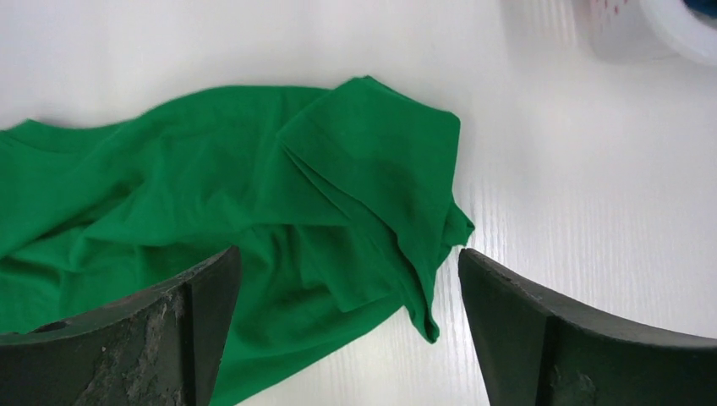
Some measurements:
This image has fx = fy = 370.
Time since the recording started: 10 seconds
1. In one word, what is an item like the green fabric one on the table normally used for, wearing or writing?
Wearing
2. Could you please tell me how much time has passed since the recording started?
10 seconds have passed since the recording started.
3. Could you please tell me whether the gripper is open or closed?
It is open.
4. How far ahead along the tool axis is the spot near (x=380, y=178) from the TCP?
9.0 centimeters
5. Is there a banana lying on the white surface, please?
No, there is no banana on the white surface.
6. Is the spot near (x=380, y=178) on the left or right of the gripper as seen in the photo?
right
